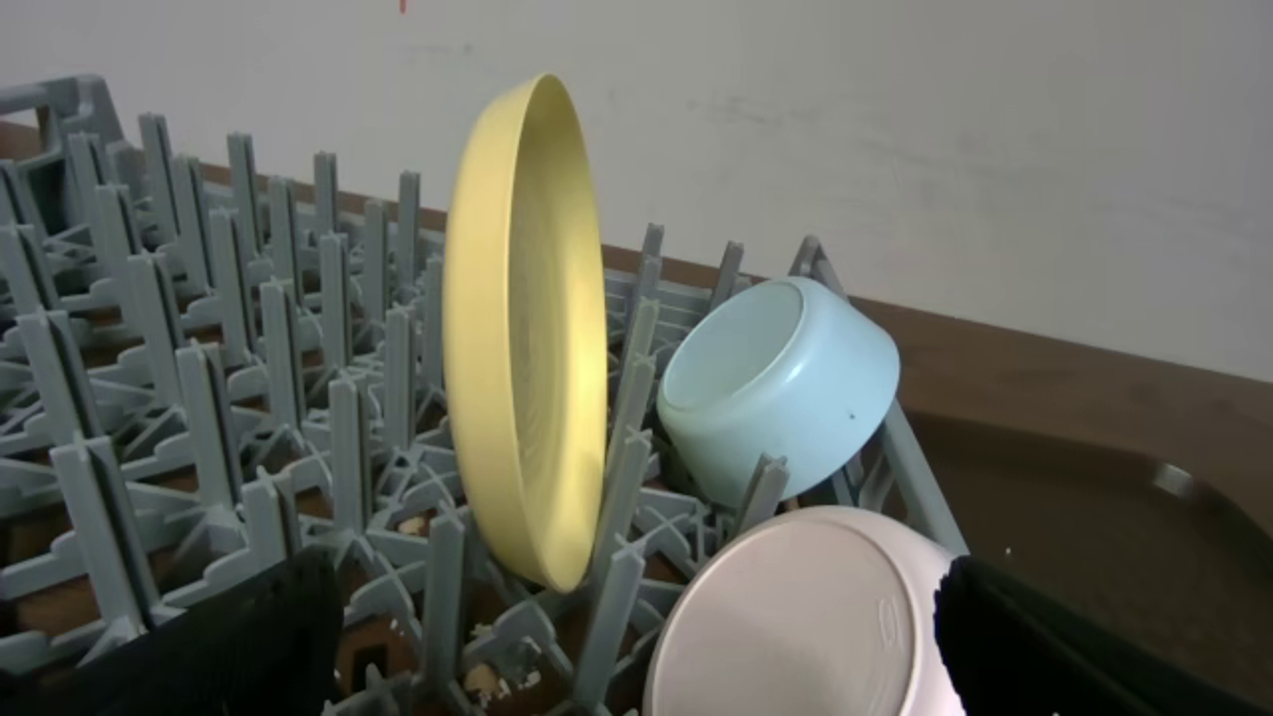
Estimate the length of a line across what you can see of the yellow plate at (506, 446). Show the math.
Physical size ~ 14.7 cm
Edge pixels: (525, 84), (525, 577)
Apparent size = 577 - 84 = 493 px
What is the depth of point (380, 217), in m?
0.370
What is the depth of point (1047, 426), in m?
0.498
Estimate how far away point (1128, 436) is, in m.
0.510
